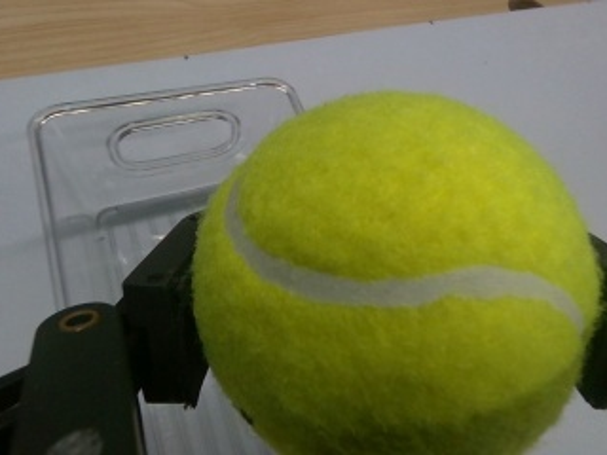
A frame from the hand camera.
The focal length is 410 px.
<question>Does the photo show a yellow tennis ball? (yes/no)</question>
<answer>Yes</answer>
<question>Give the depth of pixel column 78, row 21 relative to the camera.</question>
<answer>29.3cm</answer>
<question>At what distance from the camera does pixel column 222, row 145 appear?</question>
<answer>25.4cm</answer>
